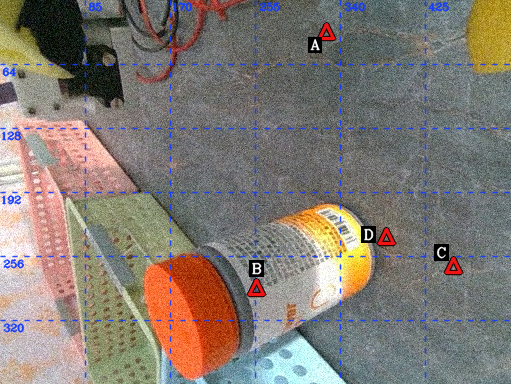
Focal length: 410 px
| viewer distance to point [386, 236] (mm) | 208 |
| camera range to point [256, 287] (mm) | 171 |
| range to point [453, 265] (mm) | 180 |
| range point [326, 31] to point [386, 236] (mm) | 110 |
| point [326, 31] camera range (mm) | 214 |
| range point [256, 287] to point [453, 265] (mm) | 90 |
